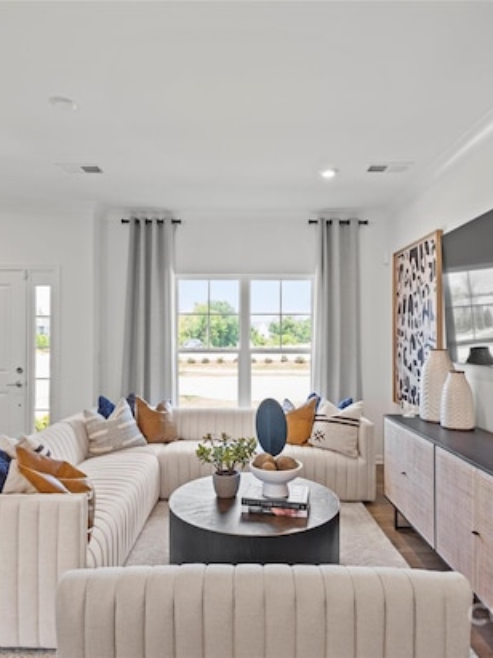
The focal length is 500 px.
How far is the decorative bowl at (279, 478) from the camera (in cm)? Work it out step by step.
Opposite edges: (250, 468), (301, 468)
Real span ~ 27.9 cm
Apparent span = 301 - 250 = 51 px
Depth = focal length * real span / apparent span = 500 * 27.9 / 51 = 273.5 cm
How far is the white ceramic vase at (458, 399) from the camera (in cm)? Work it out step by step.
Opposite edges: (457, 369), (457, 430)
Real span ~ 38.7 cm
Apparent span = 430 - 369 = 61 px
Depth = focal length * real span / apparent span = 500 * 38.7 / 61 = 317.2 cm
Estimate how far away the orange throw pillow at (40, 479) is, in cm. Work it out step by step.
Opposite edges: (21, 475), (69, 491)
Real span ~ 22.0 cm
Apparent span = sqrt((69 - 21)**2 + (491 - 475)**2) = 51 px
Depth = focal length * real span / apparent span = 500 * 22.0 / 51 = 215.7 cm
